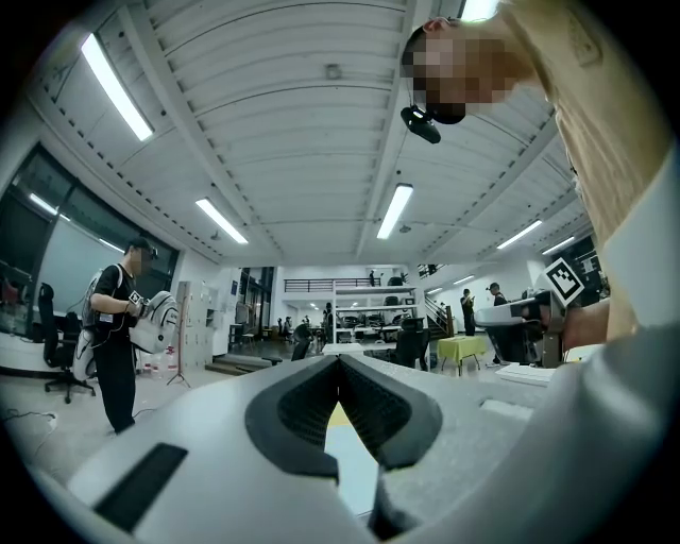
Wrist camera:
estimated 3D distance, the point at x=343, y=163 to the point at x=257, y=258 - 10.7 ft
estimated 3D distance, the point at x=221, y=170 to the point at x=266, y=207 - 3.0 ft
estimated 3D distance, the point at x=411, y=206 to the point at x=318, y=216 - 5.2 ft
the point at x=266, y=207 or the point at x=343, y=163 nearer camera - the point at x=343, y=163
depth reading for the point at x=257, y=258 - 12.9 ft
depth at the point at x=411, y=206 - 8.0 ft
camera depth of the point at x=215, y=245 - 10.9 ft
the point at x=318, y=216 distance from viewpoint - 8.7 ft
